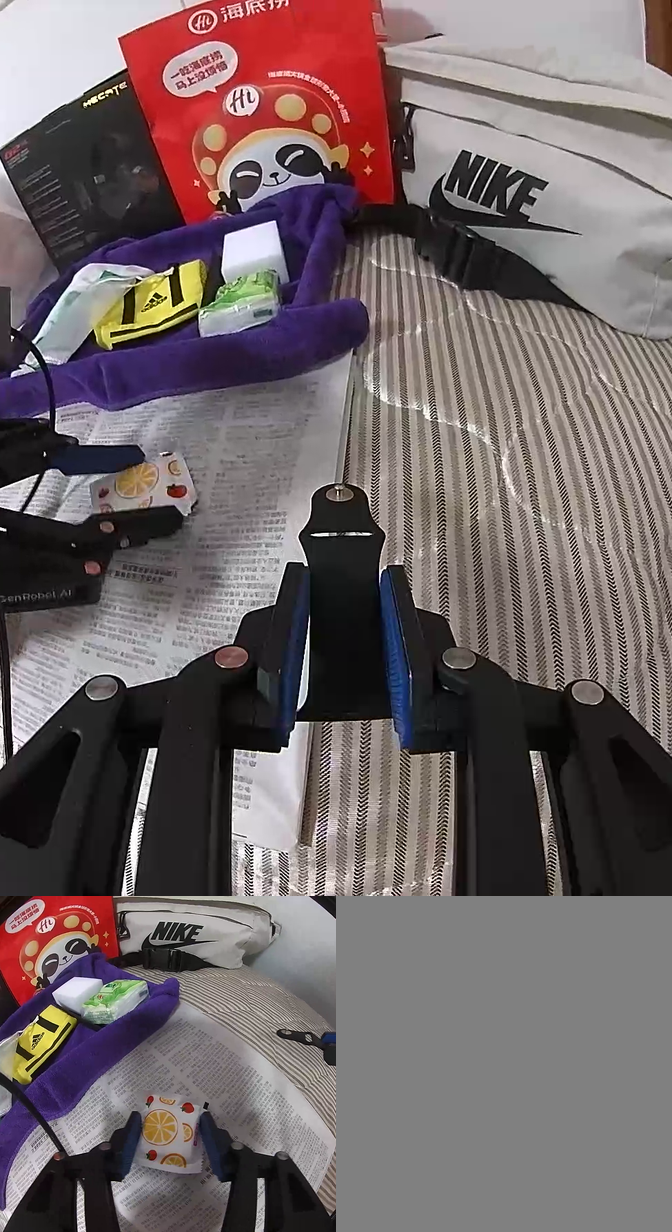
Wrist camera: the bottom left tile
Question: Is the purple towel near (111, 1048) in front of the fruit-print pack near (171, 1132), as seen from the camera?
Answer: No.

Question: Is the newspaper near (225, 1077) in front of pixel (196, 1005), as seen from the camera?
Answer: Yes.

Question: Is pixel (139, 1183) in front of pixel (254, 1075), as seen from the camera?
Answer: Yes.

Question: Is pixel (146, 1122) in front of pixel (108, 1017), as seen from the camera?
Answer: Yes.

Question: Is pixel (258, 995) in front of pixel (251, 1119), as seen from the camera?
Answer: No.

